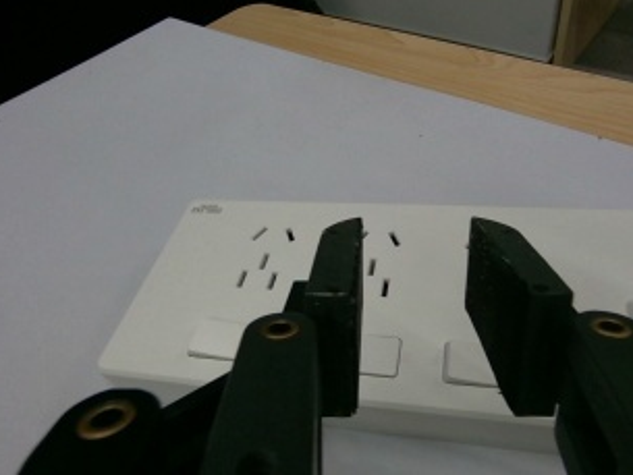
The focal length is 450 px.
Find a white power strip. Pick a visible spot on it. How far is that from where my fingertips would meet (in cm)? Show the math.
Where the fingertips would meet: pixel (412, 252), depth ≈ 11.2 cm
White power strip: pixel (631, 258), depth ≈ 15.9 cm
Ahead = object depth - fingertip depth = 15.9 - 11.2 = 4.7 cm
Right of the fingertips ≈ 8.1 cm
Down from the fingertips ≈ 0.5 cm
Total distance = sqrt(ahead^2 + right^2 + down^2) = sqrt(4.7^2 + 8.1^2 + 0.5^2) = 9.4 cm
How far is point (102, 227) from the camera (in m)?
0.244
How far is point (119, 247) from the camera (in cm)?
23.1
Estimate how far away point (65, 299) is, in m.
0.212
